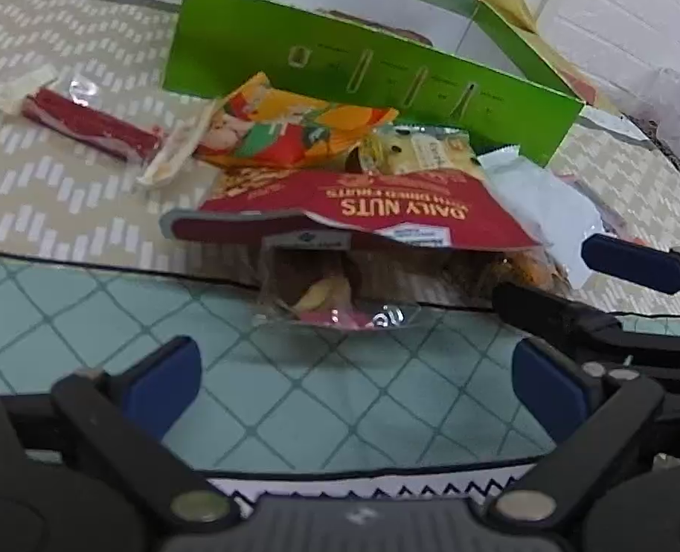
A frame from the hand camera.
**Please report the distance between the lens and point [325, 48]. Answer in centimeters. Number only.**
29.5

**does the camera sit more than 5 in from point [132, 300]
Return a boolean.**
true

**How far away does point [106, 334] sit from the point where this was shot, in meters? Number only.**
0.183

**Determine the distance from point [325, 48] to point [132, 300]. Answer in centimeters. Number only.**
18.3

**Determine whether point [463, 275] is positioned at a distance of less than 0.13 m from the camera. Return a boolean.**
false

